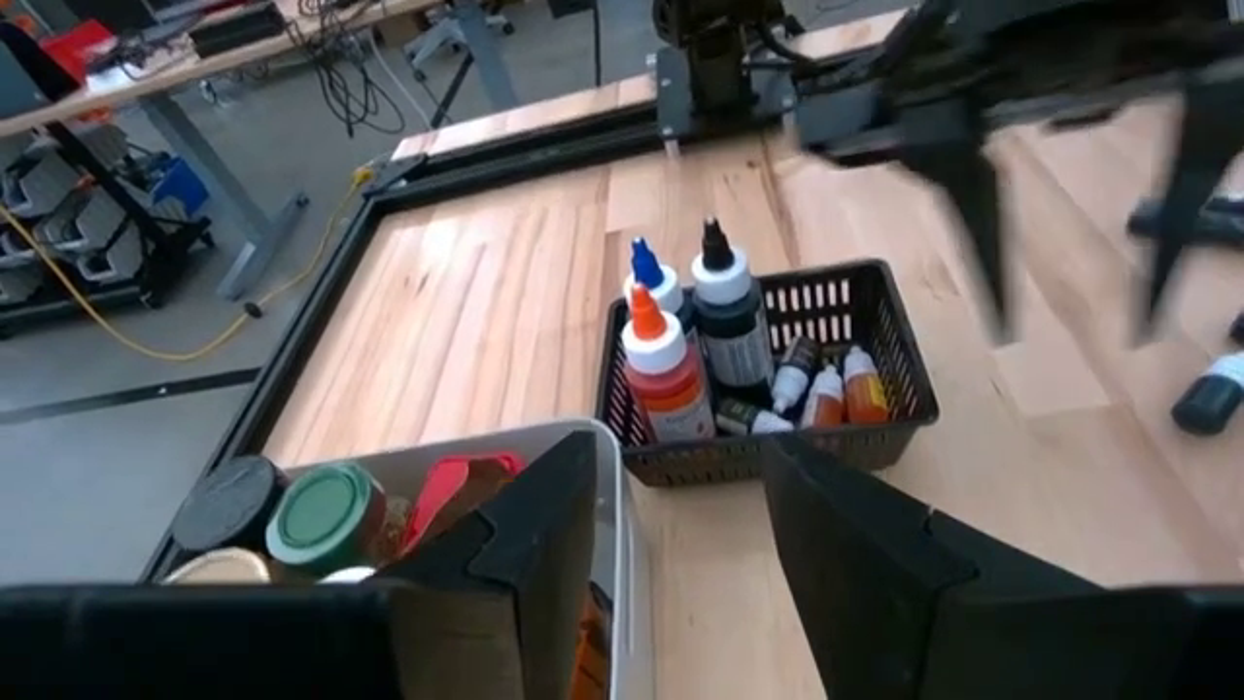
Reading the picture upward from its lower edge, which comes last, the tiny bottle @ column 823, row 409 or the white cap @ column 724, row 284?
the white cap
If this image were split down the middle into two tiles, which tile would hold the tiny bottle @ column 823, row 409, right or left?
right
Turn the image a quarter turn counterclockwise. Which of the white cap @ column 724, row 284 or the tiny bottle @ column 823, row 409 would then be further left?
the white cap
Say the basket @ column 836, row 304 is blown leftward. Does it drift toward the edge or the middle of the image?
the middle
